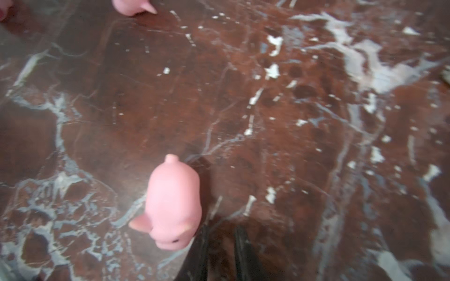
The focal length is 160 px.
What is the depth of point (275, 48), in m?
0.120
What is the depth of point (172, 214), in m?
0.081
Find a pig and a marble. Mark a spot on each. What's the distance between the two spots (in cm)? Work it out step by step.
Pig: at (169, 219), depth ≈ 8.0 cm
Marble: at (296, 97), depth ≈ 11.0 cm
Offset across the image ≈ 10.3 cm
Depth offset = 11.0 - 8.0 = 3.0 cm
Total distance = sqrt(offset across the image^2 + depth offset^2) = sqrt(10.3^2 + 3.0^2) = 10.7 cm
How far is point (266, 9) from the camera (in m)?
0.128
